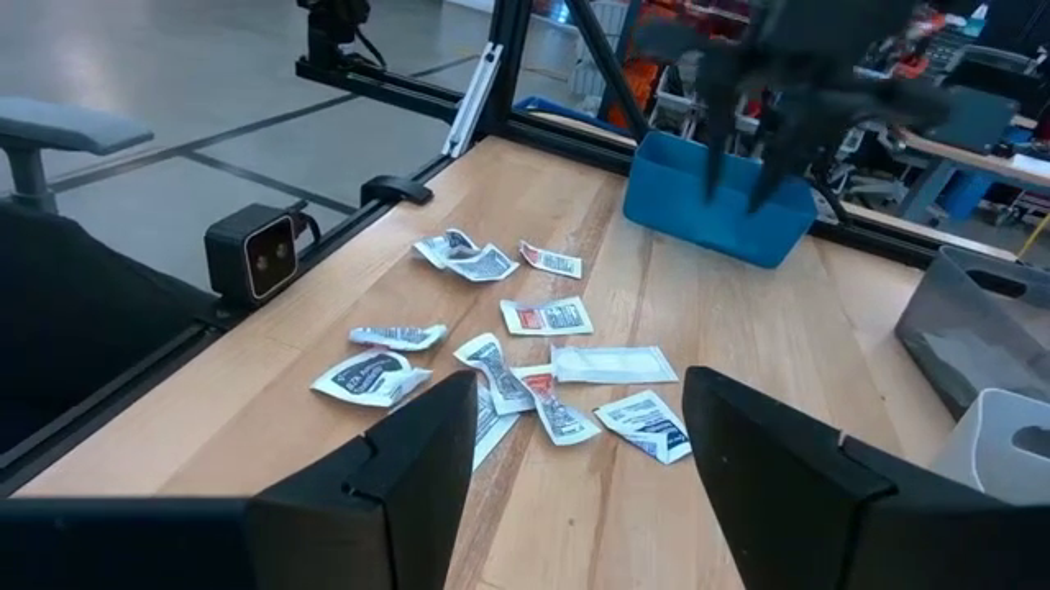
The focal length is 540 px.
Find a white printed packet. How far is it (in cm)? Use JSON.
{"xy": [560, 318], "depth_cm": 38.5}
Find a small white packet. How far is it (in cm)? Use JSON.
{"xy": [373, 377], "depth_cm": 29.2}
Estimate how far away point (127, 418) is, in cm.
24.6
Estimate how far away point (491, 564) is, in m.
0.227
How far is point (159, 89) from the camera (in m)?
2.472
